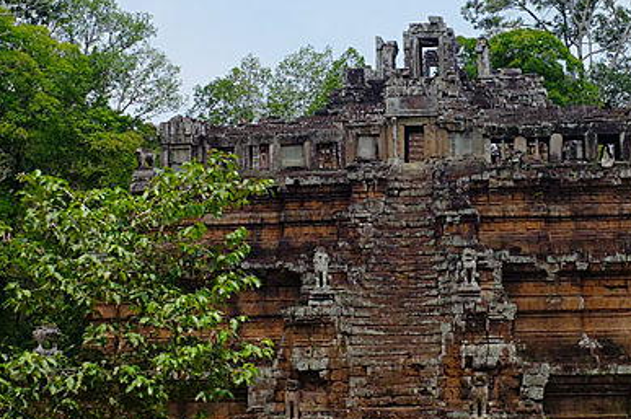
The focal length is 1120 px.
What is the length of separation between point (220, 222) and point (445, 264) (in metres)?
6.34

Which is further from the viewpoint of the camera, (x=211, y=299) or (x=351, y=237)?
(x=351, y=237)

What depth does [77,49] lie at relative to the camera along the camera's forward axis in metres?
43.6

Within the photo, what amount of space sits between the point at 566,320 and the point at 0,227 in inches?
476

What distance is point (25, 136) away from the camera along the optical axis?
1517 inches

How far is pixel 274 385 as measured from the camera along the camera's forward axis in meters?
22.0

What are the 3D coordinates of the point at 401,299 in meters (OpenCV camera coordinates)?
(1.92, 1.98, 24.77)

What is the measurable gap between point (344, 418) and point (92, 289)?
6264mm

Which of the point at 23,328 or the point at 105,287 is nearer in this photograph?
the point at 105,287

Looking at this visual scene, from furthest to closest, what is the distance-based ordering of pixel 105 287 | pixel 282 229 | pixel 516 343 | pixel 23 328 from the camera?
1. pixel 23 328
2. pixel 282 229
3. pixel 516 343
4. pixel 105 287

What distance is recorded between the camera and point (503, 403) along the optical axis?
2111cm

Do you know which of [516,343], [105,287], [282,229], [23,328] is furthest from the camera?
[23,328]

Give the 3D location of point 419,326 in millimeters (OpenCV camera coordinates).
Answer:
(2218, 2482, 23686)

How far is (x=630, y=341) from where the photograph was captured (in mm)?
23642

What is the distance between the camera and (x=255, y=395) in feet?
71.9

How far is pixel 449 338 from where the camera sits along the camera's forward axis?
73.2 feet

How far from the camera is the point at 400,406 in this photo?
21750mm

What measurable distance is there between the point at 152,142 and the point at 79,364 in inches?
1115

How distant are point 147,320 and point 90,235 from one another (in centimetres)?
168

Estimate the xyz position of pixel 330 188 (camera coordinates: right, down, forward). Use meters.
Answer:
(0.38, -0.54, 27.94)

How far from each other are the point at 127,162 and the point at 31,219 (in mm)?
21874

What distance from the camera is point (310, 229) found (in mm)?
27892

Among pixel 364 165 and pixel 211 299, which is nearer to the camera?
pixel 211 299
